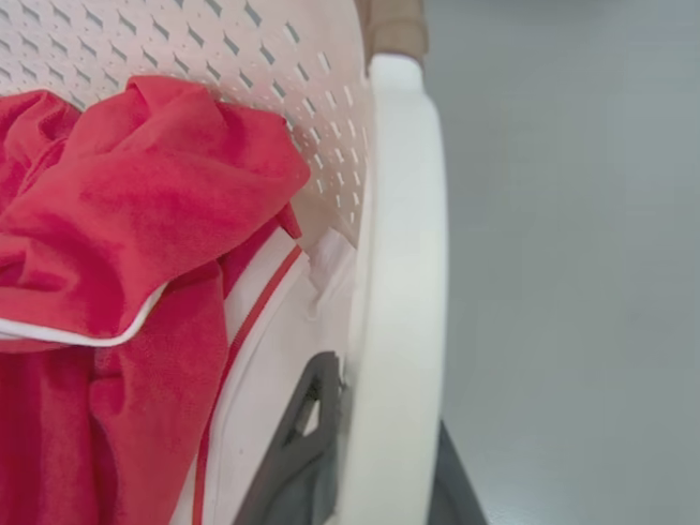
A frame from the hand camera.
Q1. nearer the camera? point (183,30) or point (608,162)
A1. point (183,30)

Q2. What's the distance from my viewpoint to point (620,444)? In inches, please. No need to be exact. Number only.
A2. 8

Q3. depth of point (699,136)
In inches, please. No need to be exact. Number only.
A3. 9

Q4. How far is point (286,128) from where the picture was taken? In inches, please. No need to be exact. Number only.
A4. 6

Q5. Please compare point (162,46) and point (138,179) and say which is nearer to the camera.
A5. point (138,179)

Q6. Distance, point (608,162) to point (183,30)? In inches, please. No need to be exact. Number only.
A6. 7

